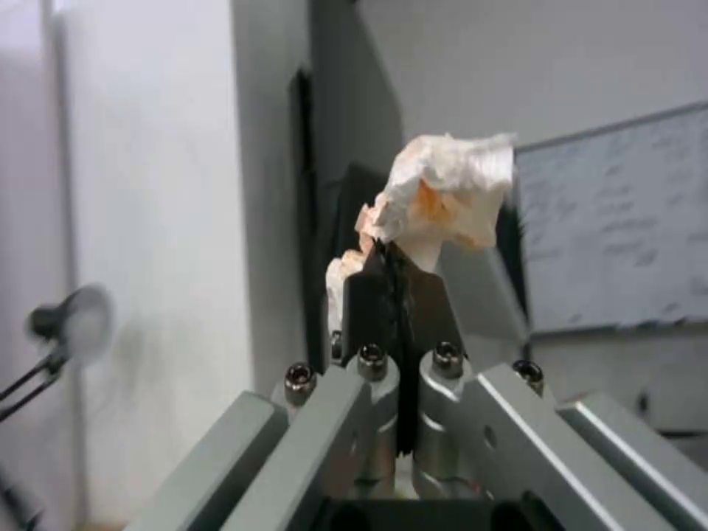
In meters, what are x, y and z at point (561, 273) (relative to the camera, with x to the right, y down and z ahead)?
(1.432, 0.045, 2.486)

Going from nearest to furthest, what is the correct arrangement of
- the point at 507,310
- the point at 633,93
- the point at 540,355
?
the point at 507,310 < the point at 633,93 < the point at 540,355

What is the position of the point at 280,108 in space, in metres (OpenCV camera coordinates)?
(-0.213, -0.331, 1.014)

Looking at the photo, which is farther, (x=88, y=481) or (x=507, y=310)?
(x=507, y=310)

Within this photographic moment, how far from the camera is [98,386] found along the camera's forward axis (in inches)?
35.58

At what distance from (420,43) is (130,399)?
255.1 cm

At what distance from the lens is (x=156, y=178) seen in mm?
867

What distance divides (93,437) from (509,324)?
4.880 ft

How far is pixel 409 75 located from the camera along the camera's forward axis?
2685mm

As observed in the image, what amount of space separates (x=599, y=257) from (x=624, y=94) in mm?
785

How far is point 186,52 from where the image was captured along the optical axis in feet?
2.783

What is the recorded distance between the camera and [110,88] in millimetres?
915

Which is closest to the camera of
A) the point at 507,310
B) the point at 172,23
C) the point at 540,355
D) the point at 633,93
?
the point at 172,23

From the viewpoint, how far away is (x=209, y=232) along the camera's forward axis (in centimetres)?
81.8

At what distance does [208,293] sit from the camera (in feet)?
2.676

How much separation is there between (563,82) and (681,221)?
1008 mm

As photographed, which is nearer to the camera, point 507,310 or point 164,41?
point 164,41

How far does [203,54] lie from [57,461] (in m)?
0.844

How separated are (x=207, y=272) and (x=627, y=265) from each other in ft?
8.733

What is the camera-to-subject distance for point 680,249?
2.308 meters

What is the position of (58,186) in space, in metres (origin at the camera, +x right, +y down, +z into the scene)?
(-0.795, -0.157, 0.951)

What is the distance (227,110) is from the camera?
2.672ft

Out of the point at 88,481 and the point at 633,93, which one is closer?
the point at 88,481
